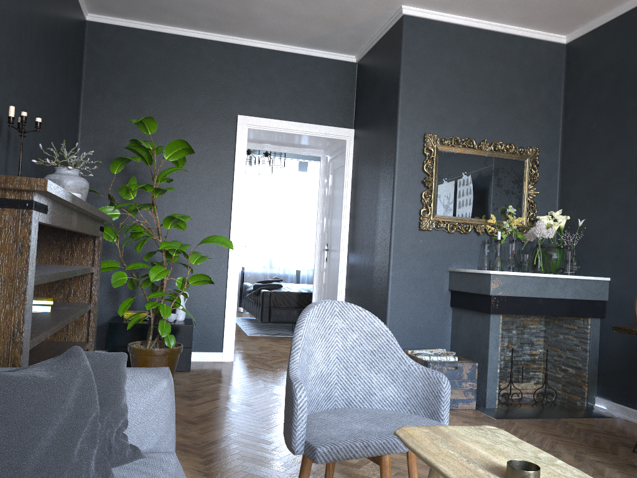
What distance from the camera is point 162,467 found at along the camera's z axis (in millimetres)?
1444

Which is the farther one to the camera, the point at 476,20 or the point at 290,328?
the point at 290,328

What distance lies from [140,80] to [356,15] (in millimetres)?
1984

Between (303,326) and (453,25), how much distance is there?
3.43 metres

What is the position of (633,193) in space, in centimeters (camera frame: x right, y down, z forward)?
(224, -38, 392)

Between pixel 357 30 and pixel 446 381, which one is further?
pixel 357 30

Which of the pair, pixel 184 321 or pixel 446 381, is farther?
pixel 184 321

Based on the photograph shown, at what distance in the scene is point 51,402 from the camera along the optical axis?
112 cm

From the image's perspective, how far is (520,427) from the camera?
3447 millimetres

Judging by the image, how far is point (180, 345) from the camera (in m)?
4.01

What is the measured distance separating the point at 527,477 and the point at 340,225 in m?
4.73

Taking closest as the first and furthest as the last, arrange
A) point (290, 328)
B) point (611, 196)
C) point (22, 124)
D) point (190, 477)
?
point (190, 477), point (22, 124), point (611, 196), point (290, 328)

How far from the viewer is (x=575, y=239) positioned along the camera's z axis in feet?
14.6

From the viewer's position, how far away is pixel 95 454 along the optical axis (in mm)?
1221

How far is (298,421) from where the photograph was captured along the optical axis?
1.71 meters

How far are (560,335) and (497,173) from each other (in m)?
1.39

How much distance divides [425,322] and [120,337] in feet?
7.92

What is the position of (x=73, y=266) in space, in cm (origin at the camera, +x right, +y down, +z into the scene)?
(-146, 11, 329)

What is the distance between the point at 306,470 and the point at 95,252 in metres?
2.24

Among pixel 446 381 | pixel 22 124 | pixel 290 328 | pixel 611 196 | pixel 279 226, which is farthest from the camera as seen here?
pixel 279 226

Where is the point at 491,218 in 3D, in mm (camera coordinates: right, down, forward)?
(1409, -242, 4501)

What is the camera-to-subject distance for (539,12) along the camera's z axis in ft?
14.1

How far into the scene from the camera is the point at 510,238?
4.57 metres
